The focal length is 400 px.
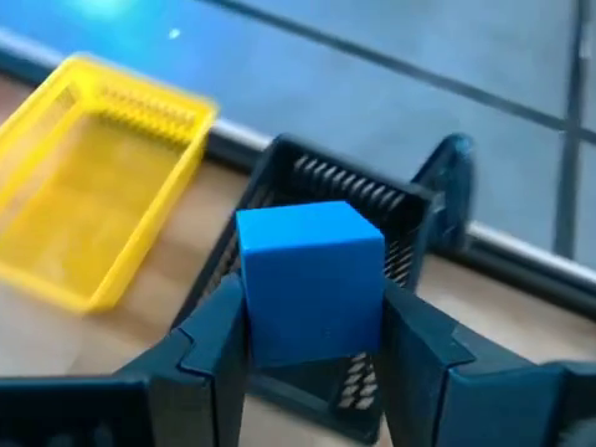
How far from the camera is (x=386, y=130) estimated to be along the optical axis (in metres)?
1.223

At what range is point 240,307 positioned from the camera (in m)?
0.084

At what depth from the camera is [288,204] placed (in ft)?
0.987

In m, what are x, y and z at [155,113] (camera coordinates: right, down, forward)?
(-0.104, -0.080, 0.286)

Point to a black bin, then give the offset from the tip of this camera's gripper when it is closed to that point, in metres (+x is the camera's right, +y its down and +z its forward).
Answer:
[320, 181], offset (0.013, -0.047, 0.167)

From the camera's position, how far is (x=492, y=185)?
1188mm

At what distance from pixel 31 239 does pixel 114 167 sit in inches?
3.03

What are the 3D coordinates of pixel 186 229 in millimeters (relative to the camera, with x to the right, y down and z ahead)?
(-80, 4, 284)

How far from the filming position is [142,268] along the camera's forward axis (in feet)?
0.878

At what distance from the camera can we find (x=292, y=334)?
8.9cm

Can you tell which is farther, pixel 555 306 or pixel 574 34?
pixel 574 34

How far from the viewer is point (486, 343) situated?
7.0 cm

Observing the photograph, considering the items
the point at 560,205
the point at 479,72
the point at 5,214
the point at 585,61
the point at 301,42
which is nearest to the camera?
the point at 5,214

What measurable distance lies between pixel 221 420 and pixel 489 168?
4.272 feet

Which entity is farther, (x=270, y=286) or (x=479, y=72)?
(x=479, y=72)

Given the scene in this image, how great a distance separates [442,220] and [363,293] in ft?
0.732

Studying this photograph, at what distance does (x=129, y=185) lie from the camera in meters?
0.290

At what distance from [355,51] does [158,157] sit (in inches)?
49.05
